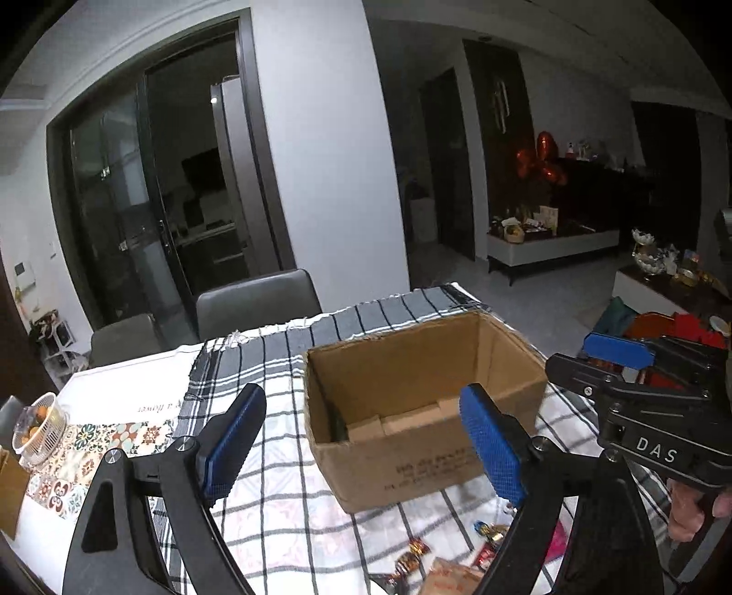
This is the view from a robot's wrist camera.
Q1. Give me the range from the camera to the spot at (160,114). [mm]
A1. 2160 mm

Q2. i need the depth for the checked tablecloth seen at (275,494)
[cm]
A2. 30.0 cm

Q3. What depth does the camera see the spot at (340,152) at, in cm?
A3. 120.7 cm

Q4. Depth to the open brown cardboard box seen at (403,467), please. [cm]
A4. 22.8 cm

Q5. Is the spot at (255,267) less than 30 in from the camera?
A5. nope

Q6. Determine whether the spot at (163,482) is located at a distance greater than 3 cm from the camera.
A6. yep

